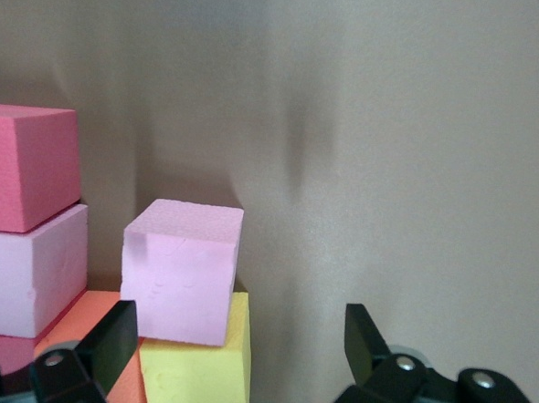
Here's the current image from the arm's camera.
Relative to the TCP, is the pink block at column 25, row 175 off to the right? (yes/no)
no
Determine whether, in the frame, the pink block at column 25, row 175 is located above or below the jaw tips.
In the frame, the pink block at column 25, row 175 is above the jaw tips.
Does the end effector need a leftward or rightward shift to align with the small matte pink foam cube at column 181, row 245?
I'd say left.
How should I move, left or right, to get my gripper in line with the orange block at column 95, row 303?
Left, judging by the image.
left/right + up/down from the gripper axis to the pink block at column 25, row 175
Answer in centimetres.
The in-plane displacement from the gripper axis to the pink block at column 25, row 175 amounts to 10.9cm to the left and 6.7cm up.
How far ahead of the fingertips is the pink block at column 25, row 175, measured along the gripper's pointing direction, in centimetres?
About 1.7cm, forward only.
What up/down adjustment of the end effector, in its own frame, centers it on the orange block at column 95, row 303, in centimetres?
The TCP, moving up or down in the gripper's frame to center on the orange block at column 95, row 303, needs to go 2.3cm down.
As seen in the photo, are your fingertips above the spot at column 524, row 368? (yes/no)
Yes.
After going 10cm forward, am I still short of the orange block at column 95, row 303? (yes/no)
no
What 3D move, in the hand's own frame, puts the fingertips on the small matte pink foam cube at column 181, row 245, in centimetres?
It's 2.9cm to the left, 3.5cm up and 0.6cm forward.
